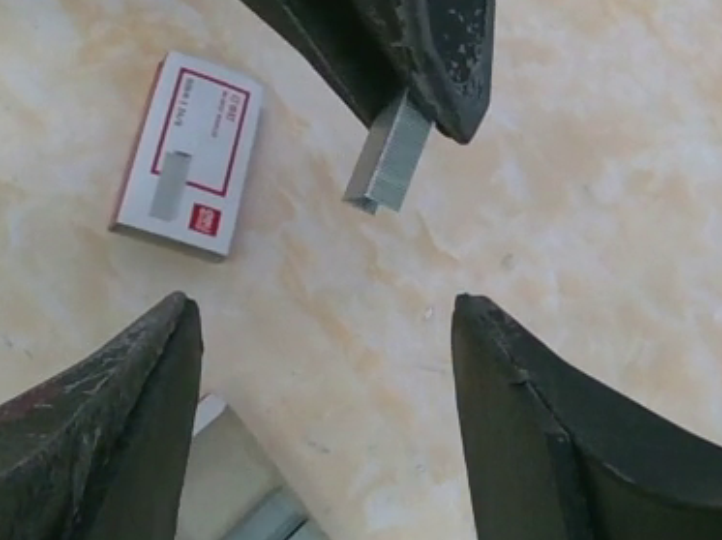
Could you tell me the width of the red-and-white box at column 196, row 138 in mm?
Looks like 38 millimetres.
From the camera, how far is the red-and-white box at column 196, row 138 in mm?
The red-and-white box at column 196, row 138 sits about 291 millimetres away.
